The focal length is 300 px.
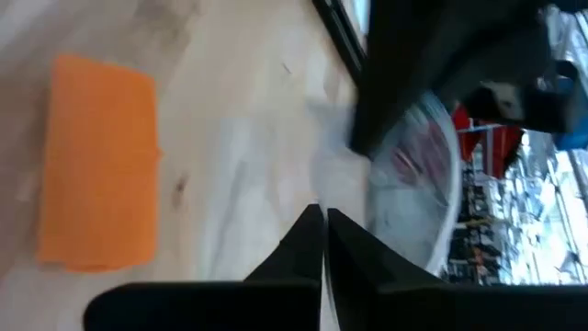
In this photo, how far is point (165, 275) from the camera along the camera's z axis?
0.664ft

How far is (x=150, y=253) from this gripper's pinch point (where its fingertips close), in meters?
0.097

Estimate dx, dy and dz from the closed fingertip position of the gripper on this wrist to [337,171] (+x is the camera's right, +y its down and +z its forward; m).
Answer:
(0.056, -0.012, 0.371)

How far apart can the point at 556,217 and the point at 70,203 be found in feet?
15.846

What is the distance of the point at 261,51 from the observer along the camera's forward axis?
0.328 metres

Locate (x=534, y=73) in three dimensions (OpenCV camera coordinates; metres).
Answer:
(0.089, -0.035, 0.110)

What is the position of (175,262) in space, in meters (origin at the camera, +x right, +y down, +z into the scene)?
(-0.086, 0.067, 0.210)

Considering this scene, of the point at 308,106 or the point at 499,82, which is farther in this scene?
the point at 308,106

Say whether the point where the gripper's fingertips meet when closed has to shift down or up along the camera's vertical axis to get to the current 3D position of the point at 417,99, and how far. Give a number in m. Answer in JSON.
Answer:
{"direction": "up", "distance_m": 0.042}

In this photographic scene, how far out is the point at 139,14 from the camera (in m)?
0.205

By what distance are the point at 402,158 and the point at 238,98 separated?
20.4 centimetres

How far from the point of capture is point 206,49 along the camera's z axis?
0.844 ft

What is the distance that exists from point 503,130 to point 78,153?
3161 millimetres

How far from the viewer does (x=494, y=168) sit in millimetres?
3039

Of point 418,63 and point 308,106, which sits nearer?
point 418,63

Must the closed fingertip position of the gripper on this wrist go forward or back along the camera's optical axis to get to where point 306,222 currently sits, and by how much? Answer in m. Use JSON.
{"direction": "back", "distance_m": 0.021}

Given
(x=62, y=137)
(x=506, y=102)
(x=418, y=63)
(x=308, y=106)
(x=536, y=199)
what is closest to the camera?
(x=418, y=63)

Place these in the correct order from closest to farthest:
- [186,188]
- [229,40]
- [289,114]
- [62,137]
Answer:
1. [62,137]
2. [186,188]
3. [229,40]
4. [289,114]

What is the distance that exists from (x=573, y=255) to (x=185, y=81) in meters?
4.854

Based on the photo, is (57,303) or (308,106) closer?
(57,303)

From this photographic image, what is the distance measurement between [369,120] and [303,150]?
0.283 metres

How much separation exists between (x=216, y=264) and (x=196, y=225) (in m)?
0.039

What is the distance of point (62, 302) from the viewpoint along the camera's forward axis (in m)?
0.151

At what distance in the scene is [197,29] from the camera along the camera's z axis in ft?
0.821

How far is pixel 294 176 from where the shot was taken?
0.365 meters

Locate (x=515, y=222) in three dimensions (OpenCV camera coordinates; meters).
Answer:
(2.823, 0.716, 3.794)

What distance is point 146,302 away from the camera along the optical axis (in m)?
0.034
